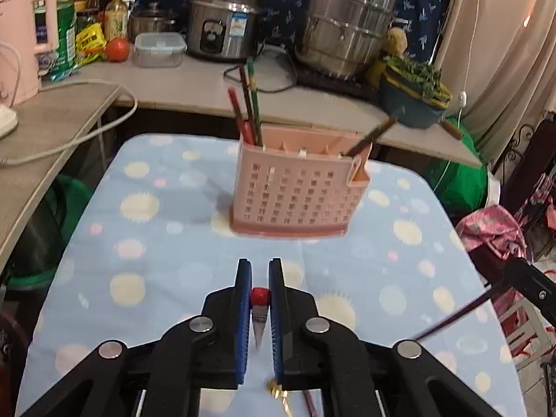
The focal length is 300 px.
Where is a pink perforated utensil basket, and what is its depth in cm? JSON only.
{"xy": [295, 184], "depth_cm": 37.3}
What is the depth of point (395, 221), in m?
0.503
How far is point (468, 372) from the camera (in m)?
0.281
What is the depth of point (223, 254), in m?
0.393
